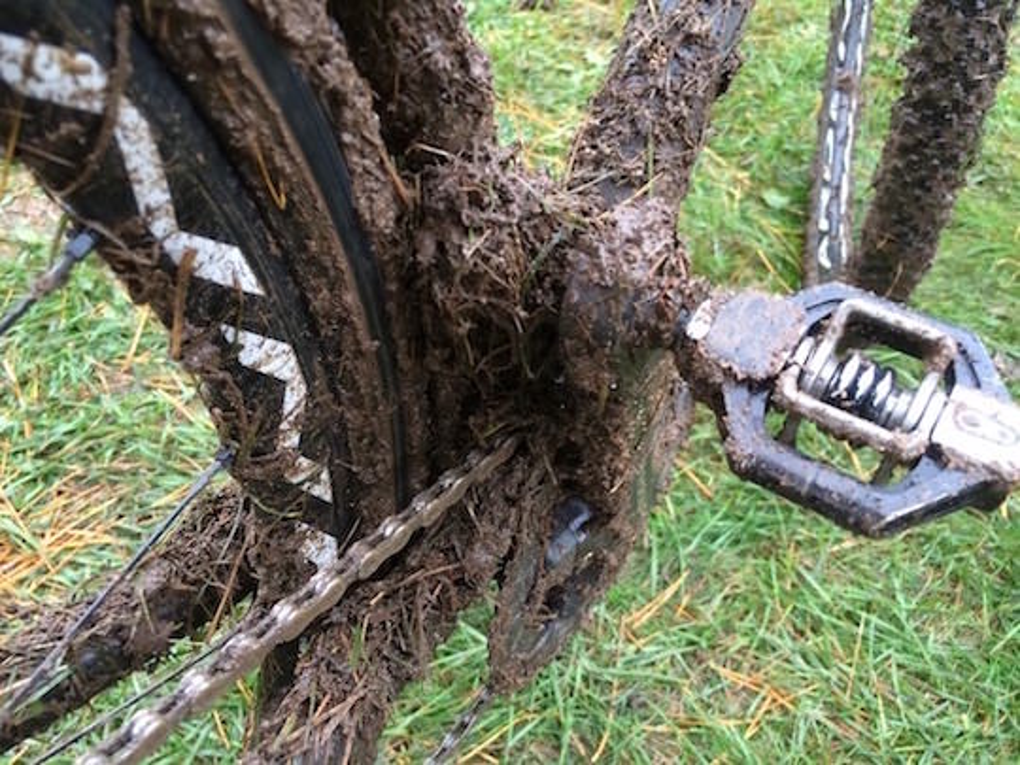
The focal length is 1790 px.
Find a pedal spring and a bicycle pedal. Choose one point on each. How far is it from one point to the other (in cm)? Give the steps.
Pedal spring: at (864, 388), depth ~ 43.3 cm
Bicycle pedal: at (856, 405), depth ~ 43.3 cm
Difference in the image plane ~ 0.5 cm
Depth difference = 43.3 - 43.3 = 0.0 cm
Distance = sqrt(difference in the image plane**2 + depth difference**2) = sqrt(0.5**2 + 0.0**2) = 0.5 cm
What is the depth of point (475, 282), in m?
0.45
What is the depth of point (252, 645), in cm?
42.6
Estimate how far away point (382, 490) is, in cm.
48.7
